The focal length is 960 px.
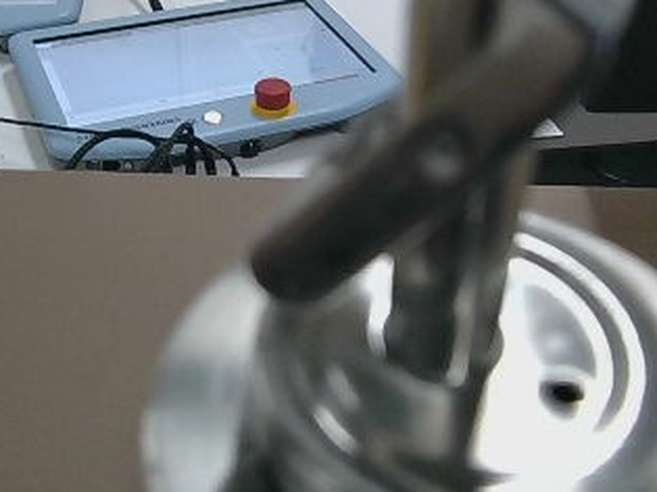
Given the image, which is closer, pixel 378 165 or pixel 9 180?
pixel 378 165

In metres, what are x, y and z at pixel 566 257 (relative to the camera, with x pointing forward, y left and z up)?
(0.172, -0.042, -0.002)

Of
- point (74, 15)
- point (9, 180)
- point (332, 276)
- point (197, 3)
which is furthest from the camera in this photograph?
point (197, 3)

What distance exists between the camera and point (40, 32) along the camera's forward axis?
2.765ft

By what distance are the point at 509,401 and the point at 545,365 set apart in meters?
0.01

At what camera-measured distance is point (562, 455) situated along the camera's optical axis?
0.469 feet

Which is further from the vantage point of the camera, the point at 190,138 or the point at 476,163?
the point at 190,138

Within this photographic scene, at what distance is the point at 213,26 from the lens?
2.850 feet

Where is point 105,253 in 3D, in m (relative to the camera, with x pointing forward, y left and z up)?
(0.487, 0.113, -0.004)

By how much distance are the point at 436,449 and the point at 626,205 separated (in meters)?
0.43

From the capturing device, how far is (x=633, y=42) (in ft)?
1.78

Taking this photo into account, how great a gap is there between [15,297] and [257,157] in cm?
31.2

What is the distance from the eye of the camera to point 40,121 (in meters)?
0.73

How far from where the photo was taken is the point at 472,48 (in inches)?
4.96

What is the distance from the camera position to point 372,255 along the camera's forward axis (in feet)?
0.46

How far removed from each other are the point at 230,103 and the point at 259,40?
0.393 ft

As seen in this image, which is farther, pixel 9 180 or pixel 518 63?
pixel 9 180

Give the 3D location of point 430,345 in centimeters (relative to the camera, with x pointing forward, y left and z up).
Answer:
(14.8, -1.5, -1.5)

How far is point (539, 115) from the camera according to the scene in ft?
0.41

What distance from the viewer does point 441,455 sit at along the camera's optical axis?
142 millimetres

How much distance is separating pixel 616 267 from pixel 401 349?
4.7 cm

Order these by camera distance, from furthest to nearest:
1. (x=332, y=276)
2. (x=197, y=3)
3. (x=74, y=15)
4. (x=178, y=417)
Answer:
(x=197, y=3) → (x=74, y=15) → (x=178, y=417) → (x=332, y=276)

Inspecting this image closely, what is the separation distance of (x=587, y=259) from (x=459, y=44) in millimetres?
61
